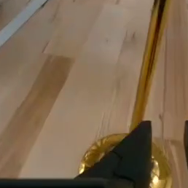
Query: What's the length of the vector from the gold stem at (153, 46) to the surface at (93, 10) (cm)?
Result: 30
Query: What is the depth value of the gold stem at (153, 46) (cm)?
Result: 10
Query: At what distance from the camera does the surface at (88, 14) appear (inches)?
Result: 14
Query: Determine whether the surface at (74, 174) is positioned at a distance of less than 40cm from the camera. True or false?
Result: true
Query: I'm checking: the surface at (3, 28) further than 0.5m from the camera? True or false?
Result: false
